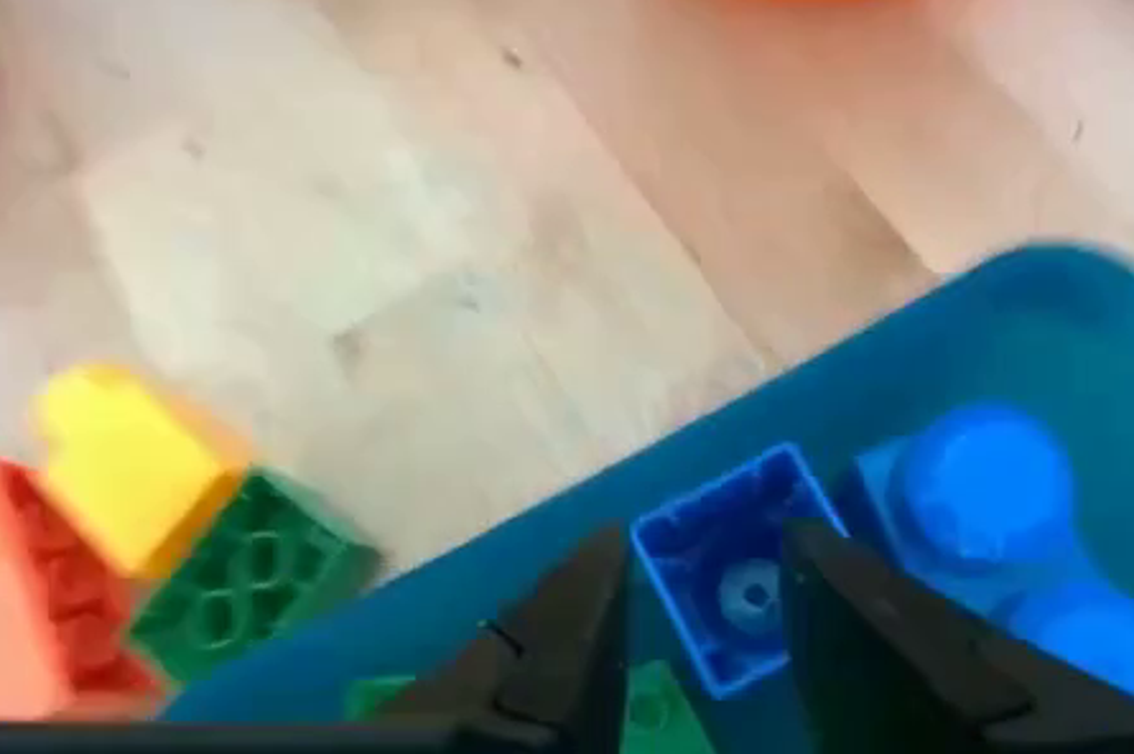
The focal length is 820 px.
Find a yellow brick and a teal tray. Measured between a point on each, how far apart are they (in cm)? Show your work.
Yellow brick: at (146, 464), depth ≈ 18.4 cm
Teal tray: at (1046, 332), depth ≈ 14.6 cm
Offset in the image plane ≈ 18.5 cm
Depth offset = 18.4 - 14.6 = 3.8 cm
Straight-line distance = √(offset in the image plane² + depth offset²) = √(18.5² + 3.8²) = 18.9 cm
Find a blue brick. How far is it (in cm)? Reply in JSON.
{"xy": [707, 541], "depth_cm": 14.2}
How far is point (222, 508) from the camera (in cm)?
18.6
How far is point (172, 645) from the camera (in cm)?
18.1
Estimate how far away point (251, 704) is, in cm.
14.0
